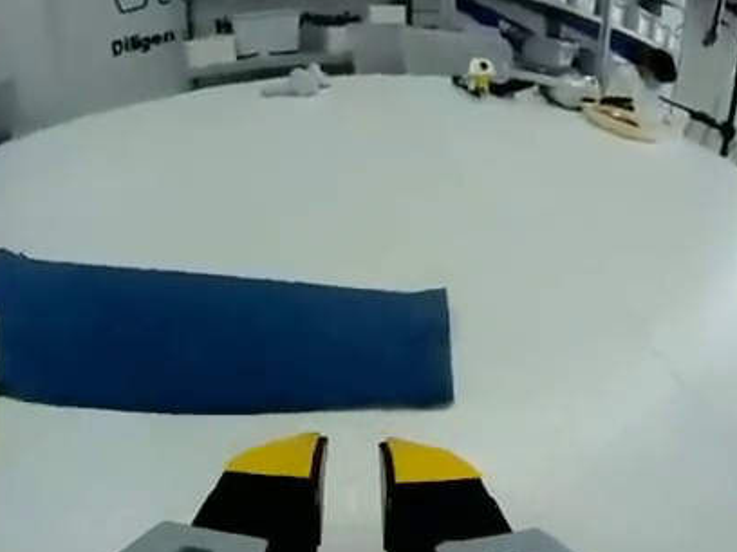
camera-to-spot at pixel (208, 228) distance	12.2 inches
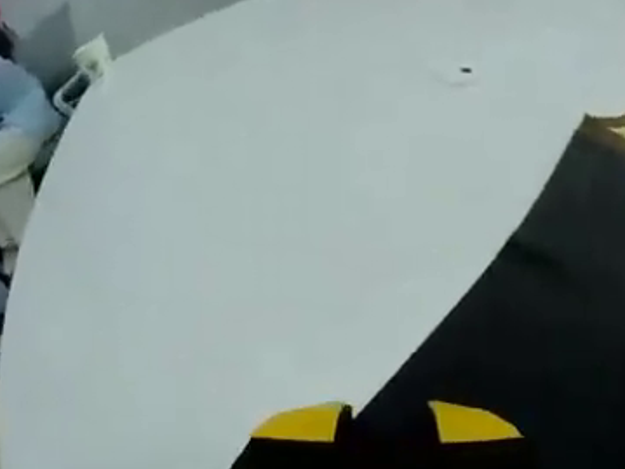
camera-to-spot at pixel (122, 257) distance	9.8 inches
